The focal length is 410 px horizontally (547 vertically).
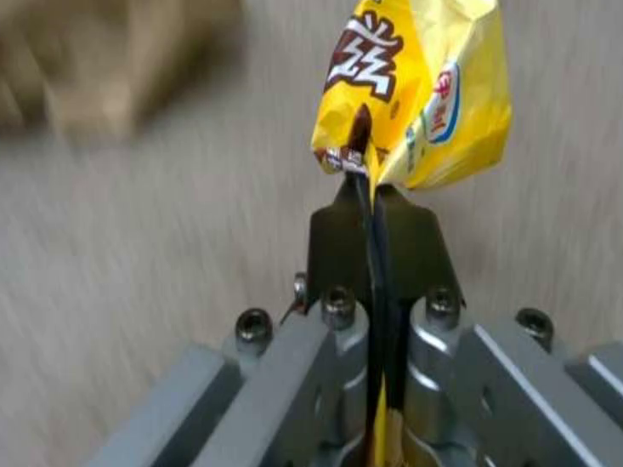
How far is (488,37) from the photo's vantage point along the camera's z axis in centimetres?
12.8

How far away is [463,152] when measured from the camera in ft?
0.45

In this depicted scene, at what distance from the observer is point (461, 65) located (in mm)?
127

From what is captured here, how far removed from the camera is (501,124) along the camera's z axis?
135 mm

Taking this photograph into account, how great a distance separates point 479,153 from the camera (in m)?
0.14

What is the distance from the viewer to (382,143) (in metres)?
0.14

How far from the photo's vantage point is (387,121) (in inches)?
5.36
